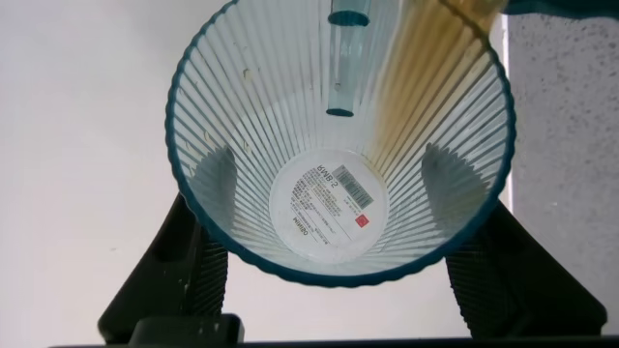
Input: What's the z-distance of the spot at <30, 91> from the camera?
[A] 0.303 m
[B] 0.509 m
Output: [A]
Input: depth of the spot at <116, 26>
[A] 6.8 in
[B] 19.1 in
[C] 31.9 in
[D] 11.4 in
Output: [D]
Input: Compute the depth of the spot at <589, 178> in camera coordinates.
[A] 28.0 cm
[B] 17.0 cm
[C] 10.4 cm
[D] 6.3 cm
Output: [A]
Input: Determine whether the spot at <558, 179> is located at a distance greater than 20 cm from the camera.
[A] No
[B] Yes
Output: [B]
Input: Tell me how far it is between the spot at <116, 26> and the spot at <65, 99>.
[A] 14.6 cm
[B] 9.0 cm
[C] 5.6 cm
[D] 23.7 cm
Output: [B]
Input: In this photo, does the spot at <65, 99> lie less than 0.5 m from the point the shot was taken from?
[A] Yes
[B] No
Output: [A]
